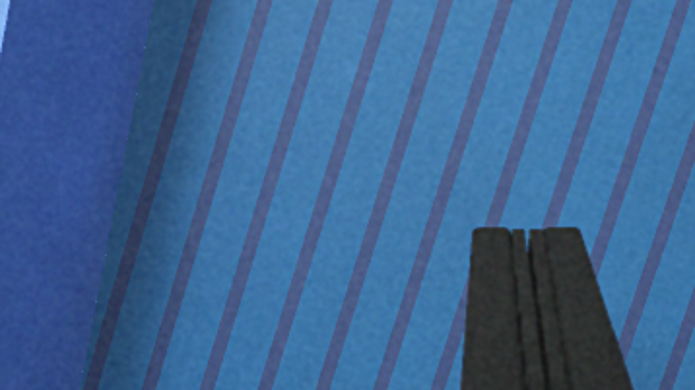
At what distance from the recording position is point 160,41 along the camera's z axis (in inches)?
7.91

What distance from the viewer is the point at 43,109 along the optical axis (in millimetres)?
161

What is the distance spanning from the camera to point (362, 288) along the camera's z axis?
0.665ft

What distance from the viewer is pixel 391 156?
19.7 centimetres

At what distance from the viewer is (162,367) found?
0.213 m

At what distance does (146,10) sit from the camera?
0.197 metres

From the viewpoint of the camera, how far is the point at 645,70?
18.5 centimetres

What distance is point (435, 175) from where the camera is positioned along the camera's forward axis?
0.643 feet

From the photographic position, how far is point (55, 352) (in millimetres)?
196
